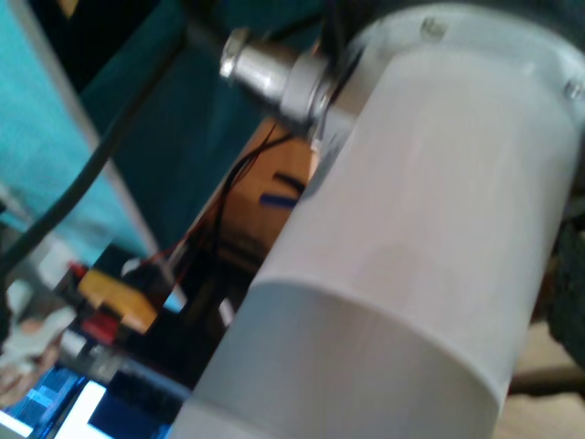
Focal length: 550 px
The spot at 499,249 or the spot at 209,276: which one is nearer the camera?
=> the spot at 499,249
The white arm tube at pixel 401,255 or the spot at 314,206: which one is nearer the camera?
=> the white arm tube at pixel 401,255
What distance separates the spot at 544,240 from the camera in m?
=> 0.178 m
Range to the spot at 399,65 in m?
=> 0.201 m
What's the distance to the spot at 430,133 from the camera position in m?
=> 0.177 m
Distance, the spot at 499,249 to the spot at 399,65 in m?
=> 0.078 m
